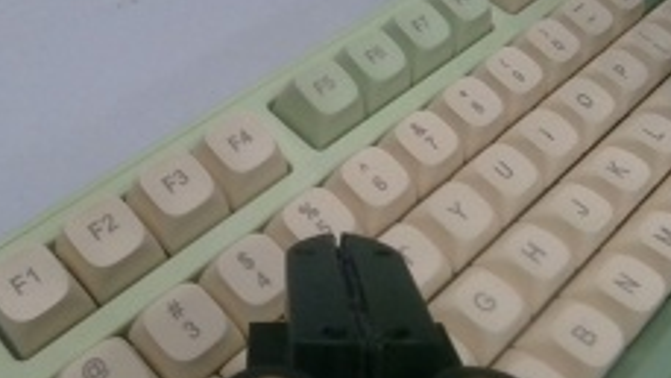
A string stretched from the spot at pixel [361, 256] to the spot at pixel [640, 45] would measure 0.150 metres.
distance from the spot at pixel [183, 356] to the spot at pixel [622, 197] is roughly 0.114 metres
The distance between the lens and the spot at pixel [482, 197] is 0.158 metres.
